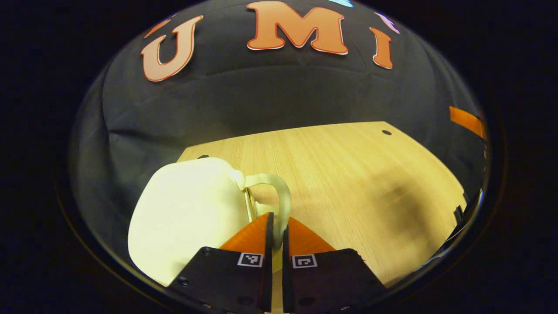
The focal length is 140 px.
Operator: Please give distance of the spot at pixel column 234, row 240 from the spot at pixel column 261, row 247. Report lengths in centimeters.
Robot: 2.1cm.
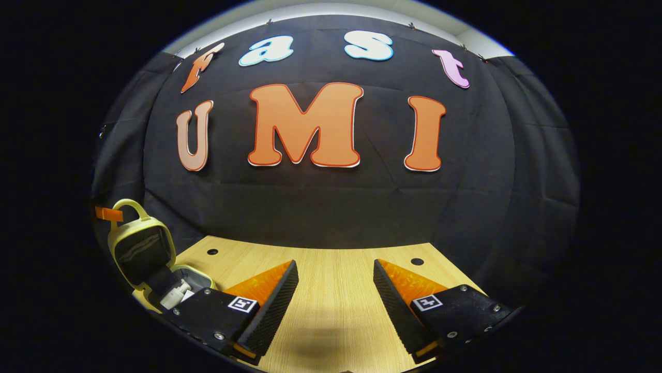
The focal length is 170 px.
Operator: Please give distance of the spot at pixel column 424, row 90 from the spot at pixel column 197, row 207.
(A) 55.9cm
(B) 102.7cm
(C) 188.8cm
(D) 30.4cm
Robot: (B)
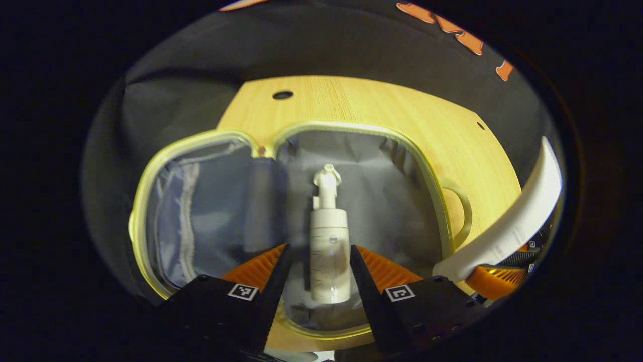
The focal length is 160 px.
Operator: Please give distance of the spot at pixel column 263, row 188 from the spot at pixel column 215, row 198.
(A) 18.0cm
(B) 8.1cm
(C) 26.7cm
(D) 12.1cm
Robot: (B)
